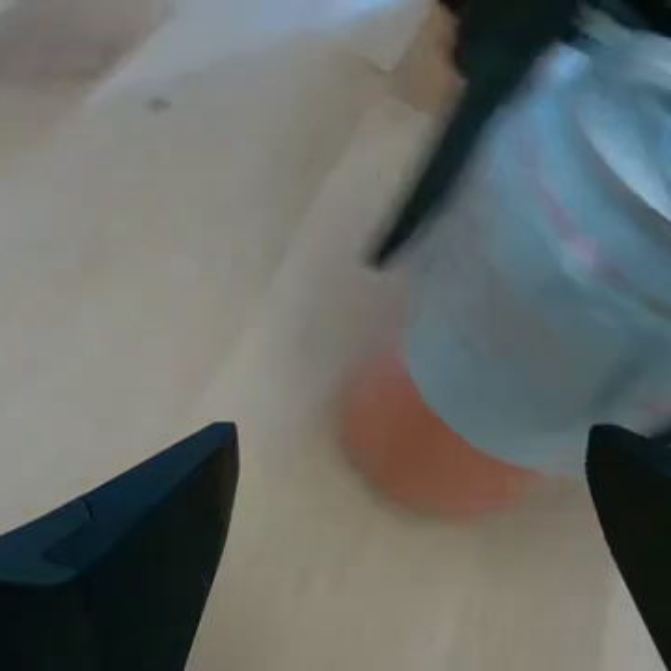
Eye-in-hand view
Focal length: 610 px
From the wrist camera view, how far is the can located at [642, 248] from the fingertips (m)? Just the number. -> 0.052
